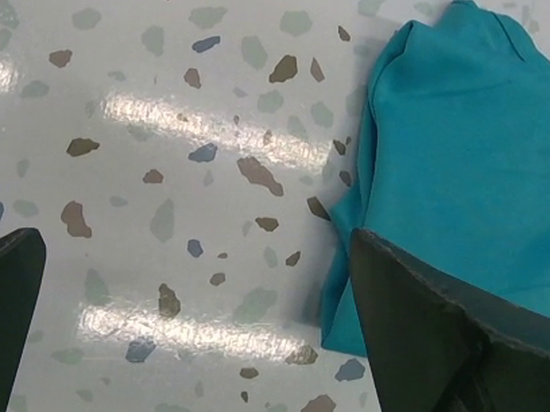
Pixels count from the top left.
Input: How far are the tips of the gripper jaws from the hemmed teal cloth at (506, 178) in centimeters?
Output: 23.0
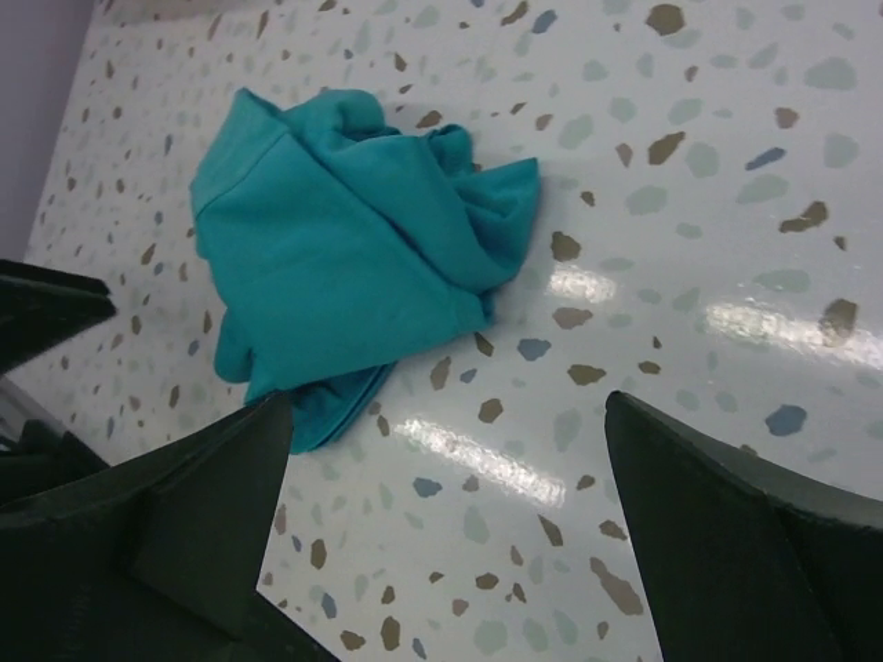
Input: How far are the tips of the gripper jaws from the hemmed teal cloth at (356, 242) in centimeters?
Output: 14.6
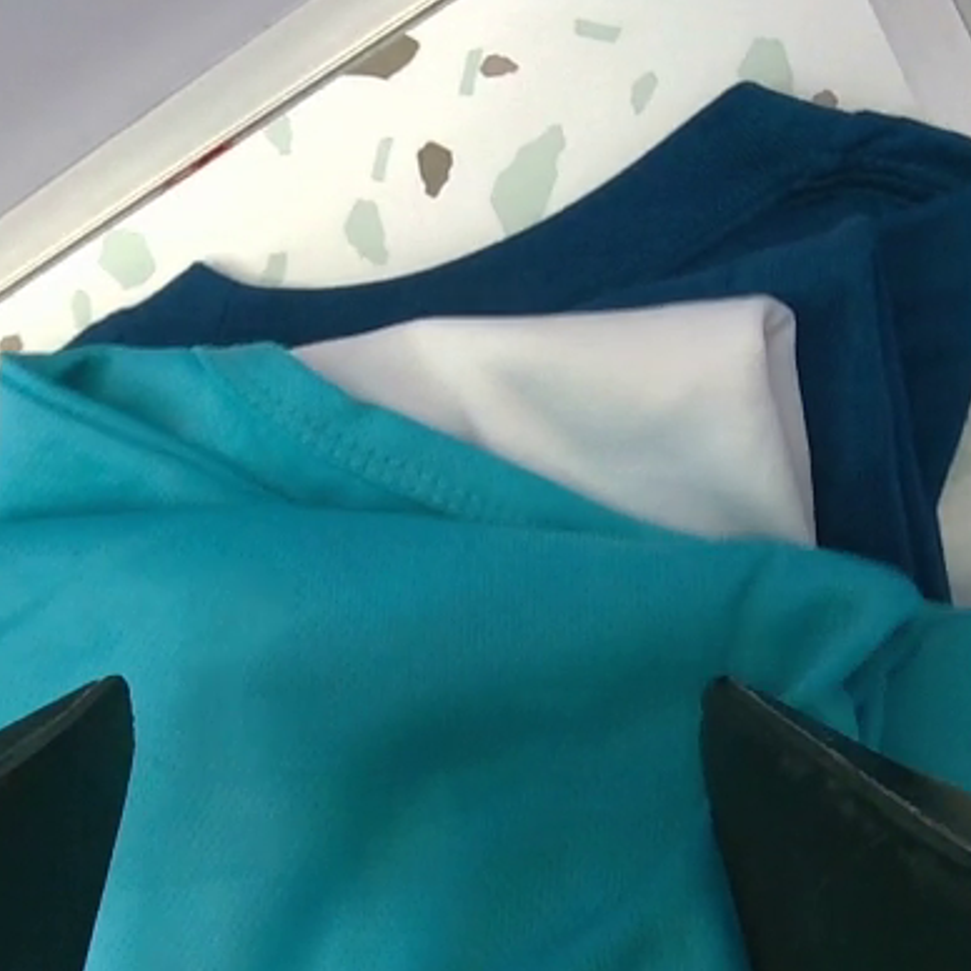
Input: How far are the tips of the gripper jaws from the teal t-shirt at (416, 927) in centimeters?
Output: 3.8
